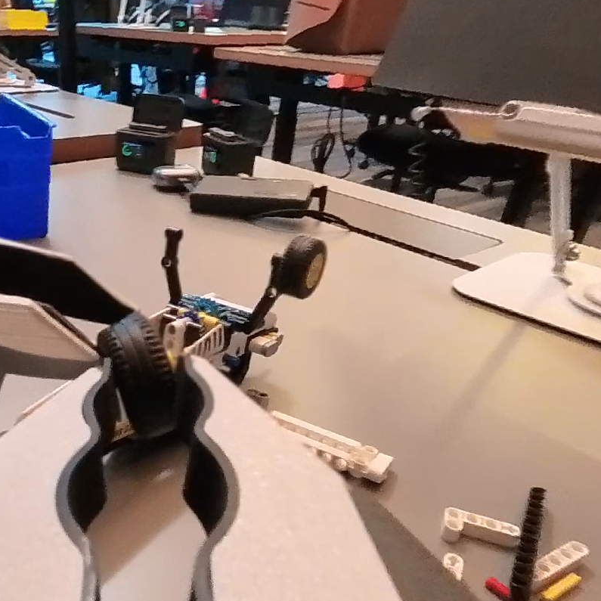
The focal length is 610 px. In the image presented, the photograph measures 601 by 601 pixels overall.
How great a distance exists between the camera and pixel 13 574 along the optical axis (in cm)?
6.6

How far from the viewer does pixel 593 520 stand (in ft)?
1.050

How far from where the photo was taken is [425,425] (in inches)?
14.80

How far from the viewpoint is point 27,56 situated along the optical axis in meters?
4.422

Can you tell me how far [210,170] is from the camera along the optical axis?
864 mm

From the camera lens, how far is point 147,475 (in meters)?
0.290

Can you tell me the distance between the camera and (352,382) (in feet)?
1.340

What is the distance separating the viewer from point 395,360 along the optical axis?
447mm

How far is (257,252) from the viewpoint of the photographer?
62.0cm
